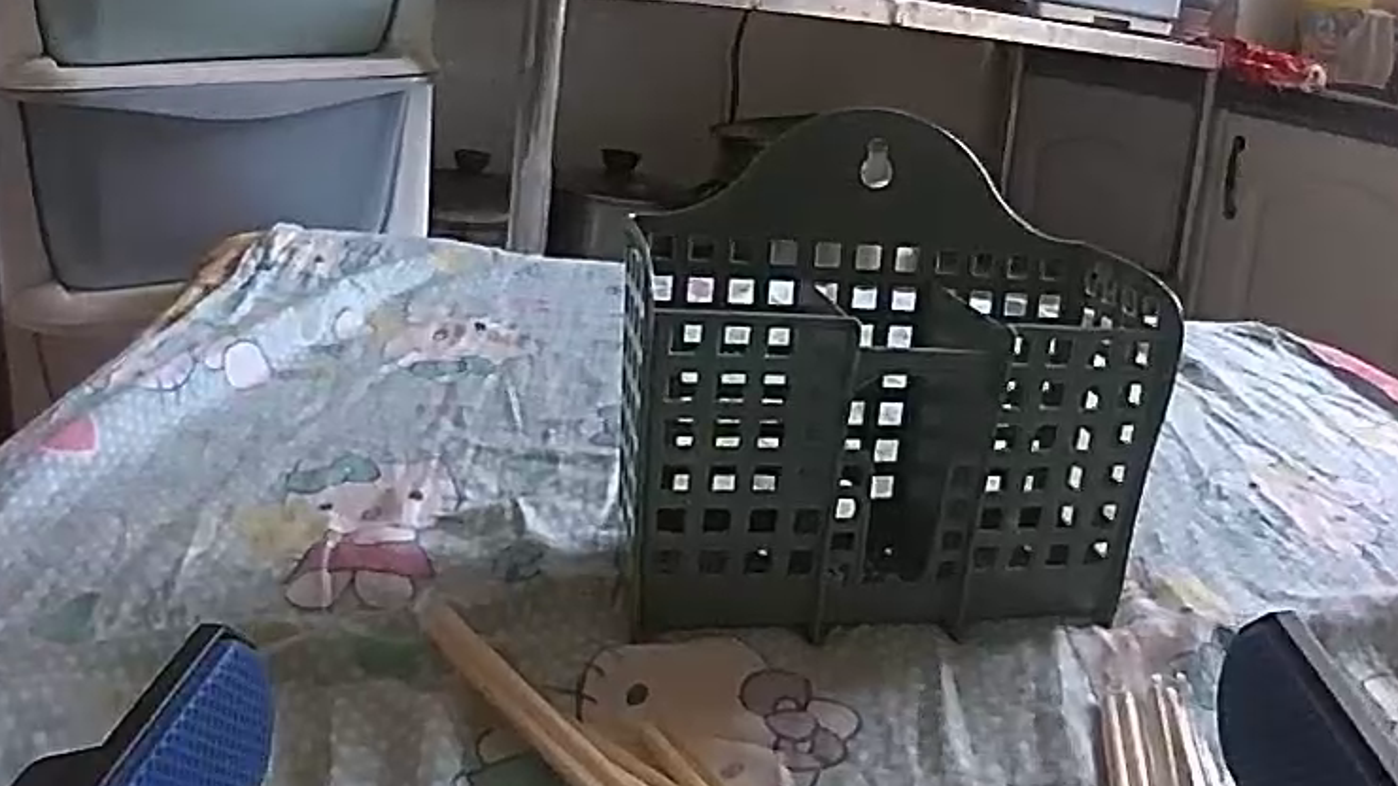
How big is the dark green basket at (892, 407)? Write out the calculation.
Real span ~ 17.3 cm
Edges: (898, 619), (904, 113)
Span in the image = sqrt((904 - 898)**2 + (619 - 113)**2) = 506 px
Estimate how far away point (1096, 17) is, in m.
1.481
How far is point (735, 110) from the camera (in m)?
1.500
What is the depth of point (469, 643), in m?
0.317
